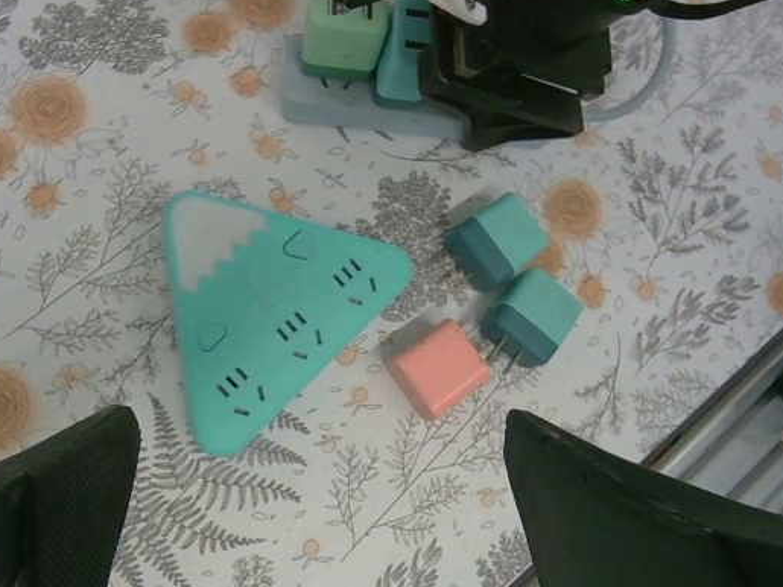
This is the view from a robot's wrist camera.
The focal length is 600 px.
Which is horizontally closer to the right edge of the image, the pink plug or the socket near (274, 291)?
the pink plug

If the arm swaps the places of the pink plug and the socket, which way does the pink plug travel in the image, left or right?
left

